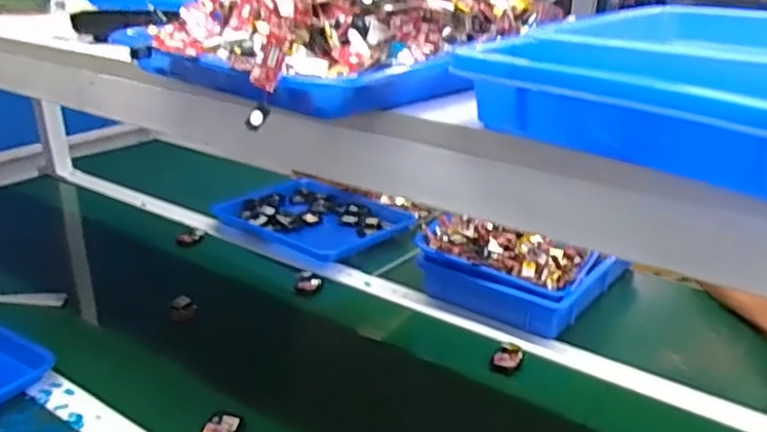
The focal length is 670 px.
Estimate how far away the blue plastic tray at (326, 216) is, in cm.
127.2
